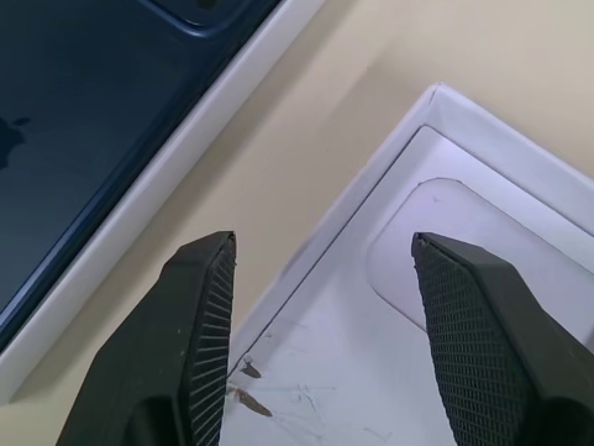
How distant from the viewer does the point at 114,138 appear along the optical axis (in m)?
0.139

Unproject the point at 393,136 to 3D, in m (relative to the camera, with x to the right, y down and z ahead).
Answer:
(0.027, -0.024, 0.137)

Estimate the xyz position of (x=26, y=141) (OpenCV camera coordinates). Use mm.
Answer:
(-81, -24, 142)

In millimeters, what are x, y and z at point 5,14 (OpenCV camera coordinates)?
(-94, -67, 150)

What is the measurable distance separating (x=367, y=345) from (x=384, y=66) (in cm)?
8.5

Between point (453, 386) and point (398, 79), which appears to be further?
point (398, 79)

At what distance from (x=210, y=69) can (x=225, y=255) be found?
6.9 centimetres

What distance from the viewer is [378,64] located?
153 millimetres

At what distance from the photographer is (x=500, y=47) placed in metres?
0.149

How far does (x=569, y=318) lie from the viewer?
0.440 feet

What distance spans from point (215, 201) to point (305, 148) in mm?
33

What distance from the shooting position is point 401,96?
15.0cm

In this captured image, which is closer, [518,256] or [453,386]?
[453,386]

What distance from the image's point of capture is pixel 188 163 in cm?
15.3

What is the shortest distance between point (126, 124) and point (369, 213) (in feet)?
0.249

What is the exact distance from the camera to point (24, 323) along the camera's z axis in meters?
0.138

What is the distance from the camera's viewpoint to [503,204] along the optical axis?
14.0 cm

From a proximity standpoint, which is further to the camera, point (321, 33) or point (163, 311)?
point (321, 33)

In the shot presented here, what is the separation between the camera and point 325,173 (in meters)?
0.150

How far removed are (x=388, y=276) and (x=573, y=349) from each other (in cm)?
7.6

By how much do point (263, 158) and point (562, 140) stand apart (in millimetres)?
88
